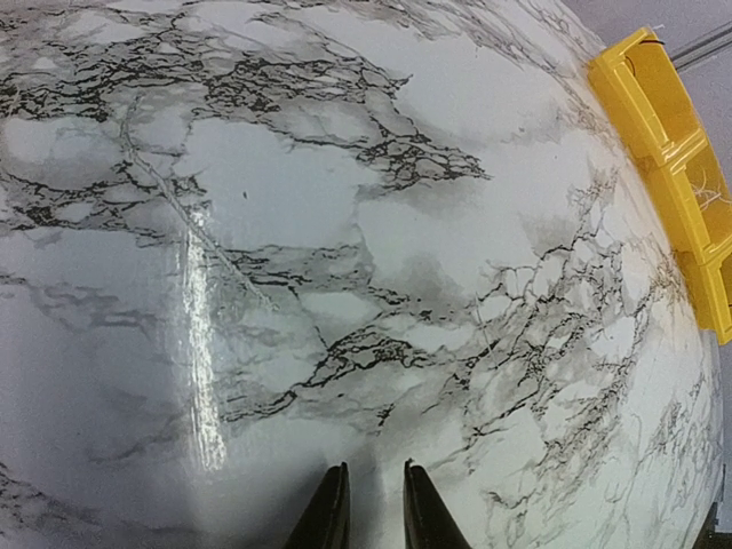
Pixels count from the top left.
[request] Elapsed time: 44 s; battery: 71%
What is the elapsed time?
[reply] 44 s
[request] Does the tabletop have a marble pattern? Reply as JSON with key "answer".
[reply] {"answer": "yes"}
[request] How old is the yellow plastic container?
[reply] Can't tell from the photo.
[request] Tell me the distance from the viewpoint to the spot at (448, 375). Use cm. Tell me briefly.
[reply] 12.8 centimeters or so.
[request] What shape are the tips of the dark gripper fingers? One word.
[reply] Pointed
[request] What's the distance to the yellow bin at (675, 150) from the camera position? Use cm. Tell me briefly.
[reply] That's 27.9 centimeters.
